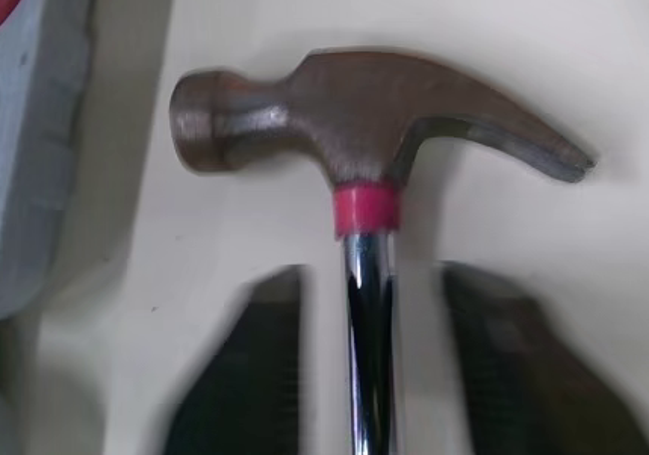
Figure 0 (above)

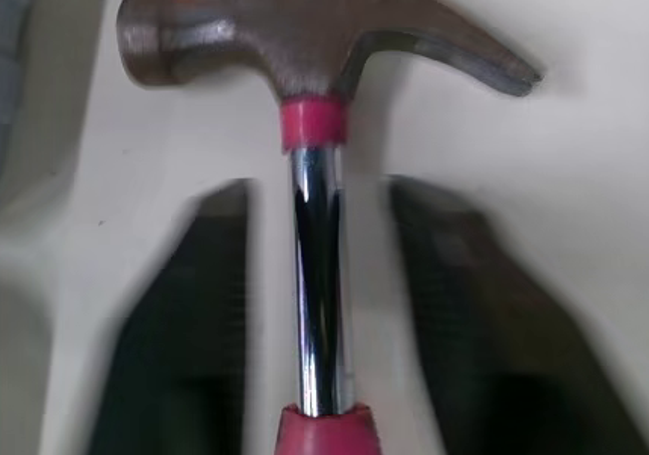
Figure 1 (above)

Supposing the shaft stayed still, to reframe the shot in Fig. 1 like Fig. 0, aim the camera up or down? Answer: up
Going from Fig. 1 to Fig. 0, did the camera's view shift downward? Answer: no
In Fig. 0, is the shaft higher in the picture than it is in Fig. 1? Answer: no
